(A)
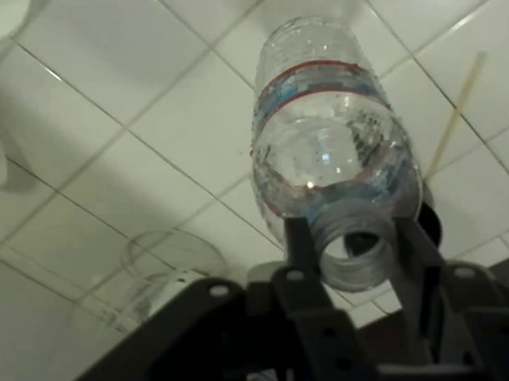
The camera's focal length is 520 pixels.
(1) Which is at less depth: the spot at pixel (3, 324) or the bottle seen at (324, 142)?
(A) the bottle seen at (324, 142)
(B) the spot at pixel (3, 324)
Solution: A
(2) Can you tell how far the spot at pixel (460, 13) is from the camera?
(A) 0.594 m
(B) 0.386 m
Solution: B
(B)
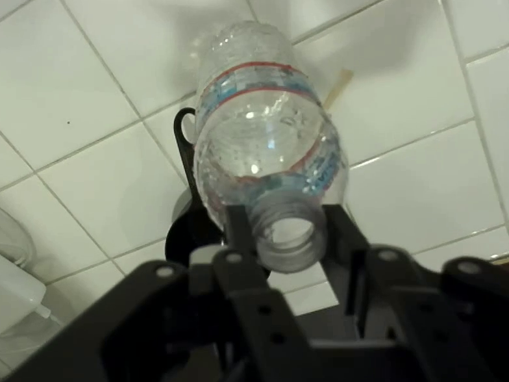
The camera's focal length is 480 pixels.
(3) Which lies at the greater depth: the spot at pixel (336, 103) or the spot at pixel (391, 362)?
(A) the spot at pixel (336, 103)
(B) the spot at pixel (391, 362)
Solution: A
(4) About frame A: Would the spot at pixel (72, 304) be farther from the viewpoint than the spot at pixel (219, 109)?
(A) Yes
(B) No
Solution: A
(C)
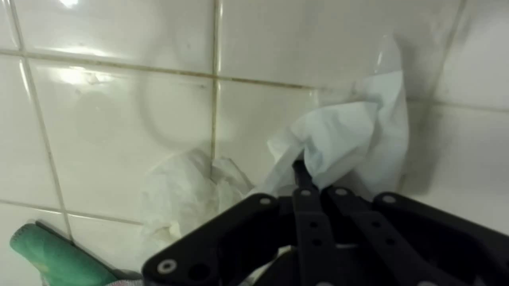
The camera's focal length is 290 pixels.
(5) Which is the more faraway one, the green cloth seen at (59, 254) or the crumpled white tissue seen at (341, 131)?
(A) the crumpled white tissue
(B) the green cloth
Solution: B
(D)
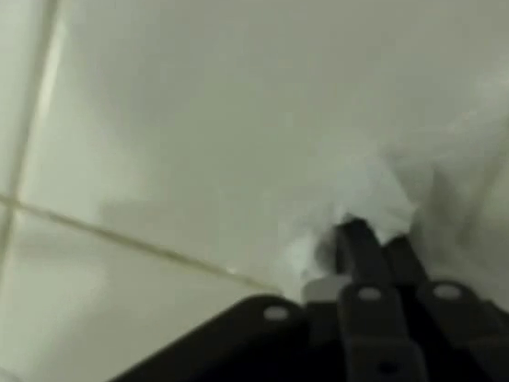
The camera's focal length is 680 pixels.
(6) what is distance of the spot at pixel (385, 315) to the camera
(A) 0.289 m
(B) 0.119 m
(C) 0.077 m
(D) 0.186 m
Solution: B
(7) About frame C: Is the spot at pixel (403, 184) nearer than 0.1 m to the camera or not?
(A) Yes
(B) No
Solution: B
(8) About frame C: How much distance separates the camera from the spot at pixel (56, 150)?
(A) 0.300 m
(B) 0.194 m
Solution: B
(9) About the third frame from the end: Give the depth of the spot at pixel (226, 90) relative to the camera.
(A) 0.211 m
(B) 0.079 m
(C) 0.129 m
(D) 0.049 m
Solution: A
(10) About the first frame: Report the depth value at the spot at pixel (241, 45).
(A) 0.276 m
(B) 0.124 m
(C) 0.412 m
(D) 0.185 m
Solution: C
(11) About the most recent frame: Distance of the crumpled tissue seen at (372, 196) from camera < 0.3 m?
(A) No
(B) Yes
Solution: B
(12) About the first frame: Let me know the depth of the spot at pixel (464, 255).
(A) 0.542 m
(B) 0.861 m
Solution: A
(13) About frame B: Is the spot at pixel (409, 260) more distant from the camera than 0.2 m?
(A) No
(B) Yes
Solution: A
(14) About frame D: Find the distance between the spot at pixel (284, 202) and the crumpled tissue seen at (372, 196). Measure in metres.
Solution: 0.022 m
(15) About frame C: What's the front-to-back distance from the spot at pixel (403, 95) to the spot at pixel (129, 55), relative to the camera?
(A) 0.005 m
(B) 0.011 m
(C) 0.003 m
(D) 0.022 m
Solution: D
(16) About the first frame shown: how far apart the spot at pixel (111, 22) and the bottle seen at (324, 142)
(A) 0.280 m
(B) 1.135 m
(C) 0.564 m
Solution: A
